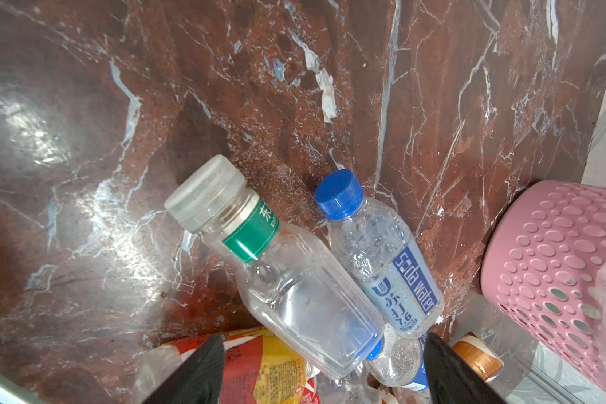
left or right the bin located at (564, 262) = Right.
tool tip to the bin located at (564, 262) along axis = 153 mm.
